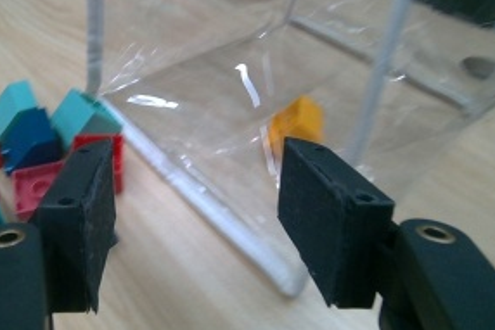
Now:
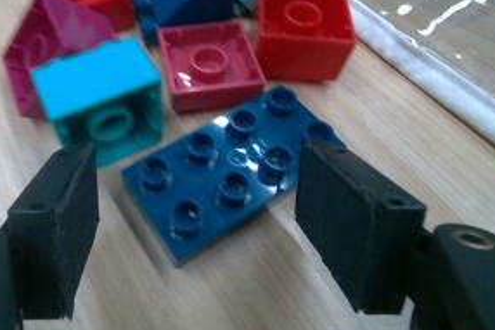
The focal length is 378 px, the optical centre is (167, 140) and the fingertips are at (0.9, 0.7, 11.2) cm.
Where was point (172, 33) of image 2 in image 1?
[20, 173]
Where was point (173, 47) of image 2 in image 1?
[21, 181]
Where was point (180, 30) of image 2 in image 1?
[26, 170]
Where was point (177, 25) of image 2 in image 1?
[23, 167]
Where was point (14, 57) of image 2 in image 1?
out of view
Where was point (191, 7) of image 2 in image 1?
[31, 156]
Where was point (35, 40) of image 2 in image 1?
out of view
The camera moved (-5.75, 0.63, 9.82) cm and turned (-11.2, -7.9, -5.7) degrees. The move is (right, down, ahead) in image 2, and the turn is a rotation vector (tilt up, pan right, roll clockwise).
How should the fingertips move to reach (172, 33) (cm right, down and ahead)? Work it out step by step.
In image 1: (20, 173)
Lens distortion: small
With the camera's turn undone = (20, 173) rotated by (11.2, 7.9, 5.7) degrees = (78, 87)
Disparity in x = 78 - 172 = -94 px
Pixels from centre = 78 - 167 = -89 px
Depth = (focal length * move right - pixels from centre * move ahead) / disparity = (378 * (-5.75) - (-89) * 9.82) / (-94) = (-2173.5 - (-873.98)) / (-94) = -1299.52 / (-94) = 13.8 cm
Right of the camera = (x - centre x) * depth / focal length = (172 - 167) * 13.8 / 378 = 0.2 cm
Down from the camera = (y - centre y) * depth / focal length = (33 - 140) * 13.8 / 378 = -3.9 cm
From the fingertips = (right, down, depth) - fingertips = (0.2, -3.9, 13.8) - (0.9, 0.7, 11.2) = (-0.7, -4.6, 2.6) cm
Between the fingers? no
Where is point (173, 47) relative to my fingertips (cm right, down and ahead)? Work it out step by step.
In image 1: (21, 181)
Lens distortion: small
With the camera's turn undone = (21, 181) rotated by (11.2, 7.9, 5.7) degrees = (79, 95)
Disparity in x = 79 - 173 = -94 px
Pixels from centre = 79 - 167 = -88 px
Depth = (focal length * move right - pixels from centre * move ahead) / disparity = (378 * (-5.75) - (-88) * 9.82) / (-94) = (-2173.5 - (-864.16)) / (-94) = -1309.34 / (-94) = 13.9 cm
Right of the camera = (x - centre x) * depth / focal length = (173 - 167) * 13.9 / 378 = 0.2 cm
Down from the camera = (y - centre y) * depth / focal length = (47 - 140) * 13.9 / 378 = -3.4 cm
From the fingertips = (right, down, depth) - fingertips = (0.2, -3.4, 13.9) - (0.9, 0.7, 11.2) = (-0.7, -4.1, 2.7) cm
Between the fingers? no
